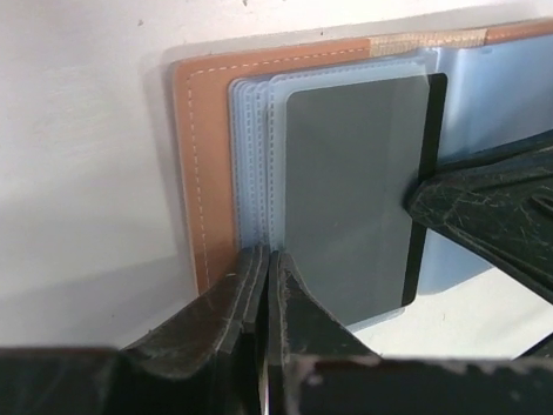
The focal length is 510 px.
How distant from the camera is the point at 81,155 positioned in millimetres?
122

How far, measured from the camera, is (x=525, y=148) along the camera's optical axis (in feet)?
0.509

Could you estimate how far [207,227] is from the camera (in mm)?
141

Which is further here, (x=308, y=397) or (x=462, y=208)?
(x=462, y=208)

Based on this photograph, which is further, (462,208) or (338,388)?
(462,208)

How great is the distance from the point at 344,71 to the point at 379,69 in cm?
1.1

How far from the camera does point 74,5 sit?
110 mm

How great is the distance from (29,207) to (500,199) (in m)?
0.128

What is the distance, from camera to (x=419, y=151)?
161 millimetres

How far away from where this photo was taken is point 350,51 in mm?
146

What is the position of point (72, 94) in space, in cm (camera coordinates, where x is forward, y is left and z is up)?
(11.6, 4.7, 2.6)

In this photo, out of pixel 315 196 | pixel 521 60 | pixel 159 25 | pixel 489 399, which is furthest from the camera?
pixel 521 60

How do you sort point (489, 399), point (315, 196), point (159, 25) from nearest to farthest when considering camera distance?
point (489, 399), point (159, 25), point (315, 196)

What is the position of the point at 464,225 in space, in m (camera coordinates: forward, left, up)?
(0.156, -0.058, -0.005)

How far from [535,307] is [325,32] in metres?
0.203

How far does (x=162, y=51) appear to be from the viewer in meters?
0.123

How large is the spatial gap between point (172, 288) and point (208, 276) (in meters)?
0.011

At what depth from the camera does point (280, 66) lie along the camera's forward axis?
13.5cm

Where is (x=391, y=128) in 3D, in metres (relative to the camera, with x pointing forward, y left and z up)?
(0.152, -0.035, 0.024)

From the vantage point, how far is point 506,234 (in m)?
0.153

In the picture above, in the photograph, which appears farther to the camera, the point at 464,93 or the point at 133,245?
the point at 464,93

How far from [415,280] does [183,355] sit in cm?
13.1

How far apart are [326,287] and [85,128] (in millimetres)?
88
